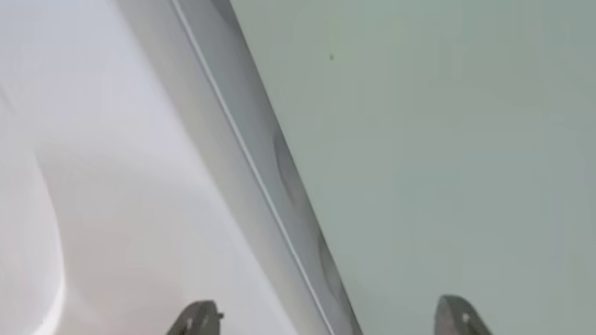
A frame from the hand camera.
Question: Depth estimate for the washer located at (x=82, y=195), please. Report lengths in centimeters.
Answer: about 26.7 cm

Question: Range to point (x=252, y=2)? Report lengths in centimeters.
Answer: about 21.2 cm

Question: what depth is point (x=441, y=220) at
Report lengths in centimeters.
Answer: about 27.0 cm

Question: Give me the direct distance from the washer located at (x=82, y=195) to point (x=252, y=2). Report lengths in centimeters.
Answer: about 12.9 cm

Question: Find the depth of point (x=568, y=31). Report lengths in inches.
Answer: about 8.3 in

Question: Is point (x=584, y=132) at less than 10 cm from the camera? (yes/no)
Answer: no

